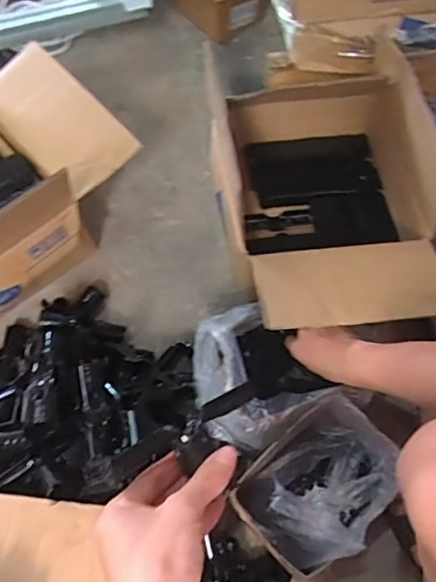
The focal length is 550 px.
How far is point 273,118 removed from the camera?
3.239 feet

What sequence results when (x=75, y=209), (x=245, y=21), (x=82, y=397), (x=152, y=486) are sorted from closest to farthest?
(x=152, y=486)
(x=82, y=397)
(x=75, y=209)
(x=245, y=21)

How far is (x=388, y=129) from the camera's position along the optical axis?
3.161 feet

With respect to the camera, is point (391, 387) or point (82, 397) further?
point (82, 397)

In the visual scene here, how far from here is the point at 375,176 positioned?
0.962 meters

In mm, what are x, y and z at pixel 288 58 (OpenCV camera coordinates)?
(118, -384, 914)

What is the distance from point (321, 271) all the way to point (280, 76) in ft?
1.205

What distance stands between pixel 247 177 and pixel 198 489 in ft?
2.374

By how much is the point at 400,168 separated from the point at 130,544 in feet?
2.318

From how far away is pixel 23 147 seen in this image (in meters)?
0.903

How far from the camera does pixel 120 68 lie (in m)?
1.104

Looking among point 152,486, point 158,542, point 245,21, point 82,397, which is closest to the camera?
point 158,542

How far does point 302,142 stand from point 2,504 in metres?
0.766

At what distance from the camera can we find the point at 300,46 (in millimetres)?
881

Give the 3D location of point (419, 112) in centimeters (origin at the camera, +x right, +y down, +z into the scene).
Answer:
(28.9, -25.6, 78.5)

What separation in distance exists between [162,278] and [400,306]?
400 mm

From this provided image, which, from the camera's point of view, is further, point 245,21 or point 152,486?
point 245,21

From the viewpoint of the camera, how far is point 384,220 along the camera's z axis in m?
0.951

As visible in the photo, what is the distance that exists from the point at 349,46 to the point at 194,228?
38.6 centimetres

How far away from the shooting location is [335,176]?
96.9cm

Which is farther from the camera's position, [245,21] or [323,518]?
[245,21]

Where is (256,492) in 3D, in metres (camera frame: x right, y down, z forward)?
(0.052, 0.270, 0.727)

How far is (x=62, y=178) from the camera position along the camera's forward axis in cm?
72.4
